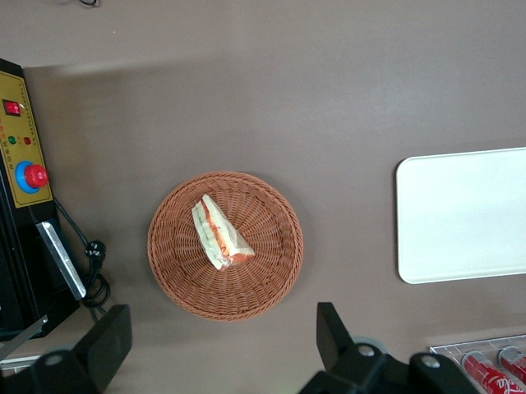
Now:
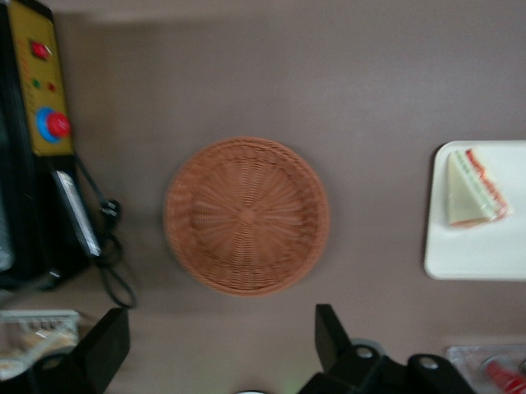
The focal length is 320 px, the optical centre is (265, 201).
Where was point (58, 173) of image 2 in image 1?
[42, 224]
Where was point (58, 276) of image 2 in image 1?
[46, 321]
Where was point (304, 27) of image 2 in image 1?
[263, 65]
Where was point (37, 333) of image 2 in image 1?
hidden
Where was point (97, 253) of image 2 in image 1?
[84, 294]
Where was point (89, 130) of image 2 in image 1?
[67, 176]
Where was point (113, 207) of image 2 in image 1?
[97, 247]
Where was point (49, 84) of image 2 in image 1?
[25, 138]
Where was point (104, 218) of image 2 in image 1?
[89, 259]
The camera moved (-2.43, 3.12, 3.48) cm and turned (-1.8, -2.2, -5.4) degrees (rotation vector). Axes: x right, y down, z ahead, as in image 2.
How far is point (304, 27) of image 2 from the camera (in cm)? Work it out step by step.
Same point in image 1: (263, 65)
Lens distortion: small
With the camera's turn undone = (263, 65) rotated by (1.8, 2.2, 5.4) degrees = (289, 54)
Shift in y = 54 - 27 = 27 px
Pixels from centre = 54 - 201 = -147 px
Depth = (focal length · move down - pixels from centre · move ahead) / shift = (320 · 3.12 - (-147) · 3.48) / 27 = (998.4 - (-511.56)) / 27 = 1509.96 / 27 = 55.9 cm
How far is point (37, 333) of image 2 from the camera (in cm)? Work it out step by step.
Same point in image 1: hidden, so can't triangulate
Depth by eye ≈ 67.8 cm
